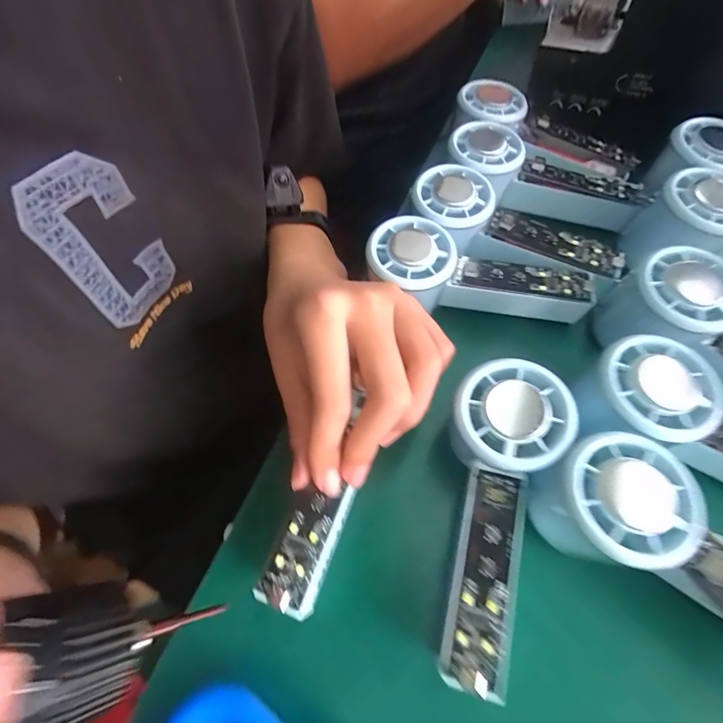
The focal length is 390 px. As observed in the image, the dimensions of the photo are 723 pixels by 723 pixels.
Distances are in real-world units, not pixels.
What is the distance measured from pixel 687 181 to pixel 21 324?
409mm

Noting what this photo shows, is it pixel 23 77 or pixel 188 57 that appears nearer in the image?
pixel 23 77

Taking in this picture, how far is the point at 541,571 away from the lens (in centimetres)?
22.2

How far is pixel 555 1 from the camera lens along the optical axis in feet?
1.489

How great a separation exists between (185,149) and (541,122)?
0.278 metres

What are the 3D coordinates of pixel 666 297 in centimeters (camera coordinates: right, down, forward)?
(17.2, -3.6, 21.9)

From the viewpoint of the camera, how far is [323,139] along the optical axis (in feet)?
1.266

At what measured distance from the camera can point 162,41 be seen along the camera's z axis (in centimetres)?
20.5

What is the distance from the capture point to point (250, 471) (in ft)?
1.005

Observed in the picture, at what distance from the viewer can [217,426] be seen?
0.305 m

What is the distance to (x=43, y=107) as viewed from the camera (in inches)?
6.72

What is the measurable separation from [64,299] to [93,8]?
135mm

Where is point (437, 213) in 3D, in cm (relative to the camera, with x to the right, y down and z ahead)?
(5.2, -10.1, 26.5)

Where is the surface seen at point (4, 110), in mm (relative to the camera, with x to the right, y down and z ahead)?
(-148, -104, 161)

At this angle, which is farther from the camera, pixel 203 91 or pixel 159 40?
pixel 203 91

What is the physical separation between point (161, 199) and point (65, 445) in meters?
0.155

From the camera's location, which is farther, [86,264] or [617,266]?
[617,266]

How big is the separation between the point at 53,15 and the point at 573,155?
0.345m

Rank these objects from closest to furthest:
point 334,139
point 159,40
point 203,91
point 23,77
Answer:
point 23,77
point 159,40
point 203,91
point 334,139

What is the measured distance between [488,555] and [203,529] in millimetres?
201

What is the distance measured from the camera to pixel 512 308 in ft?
0.900

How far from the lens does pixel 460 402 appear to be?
200 millimetres

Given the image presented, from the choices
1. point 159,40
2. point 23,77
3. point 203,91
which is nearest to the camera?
point 23,77
